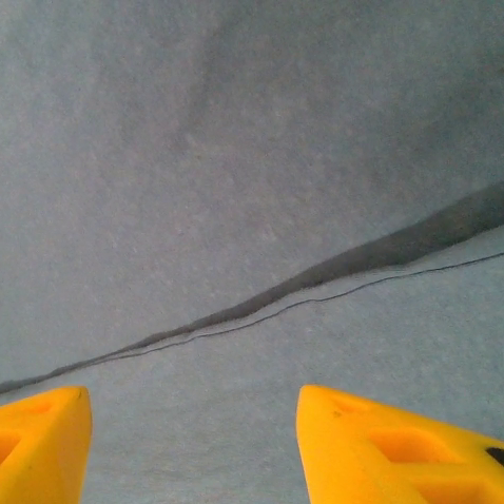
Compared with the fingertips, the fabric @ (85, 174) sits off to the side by 2.0 inches to the left.
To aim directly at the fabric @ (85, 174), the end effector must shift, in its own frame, up.
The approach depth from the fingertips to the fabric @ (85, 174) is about 4.7 inches.
